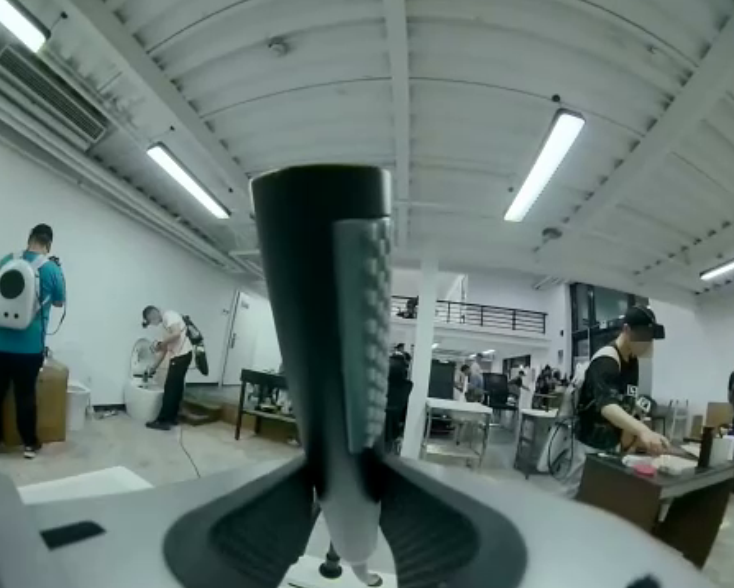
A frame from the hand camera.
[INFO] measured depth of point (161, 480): 3.9 ft
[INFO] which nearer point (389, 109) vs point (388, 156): point (389, 109)
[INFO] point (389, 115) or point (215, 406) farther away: point (215, 406)
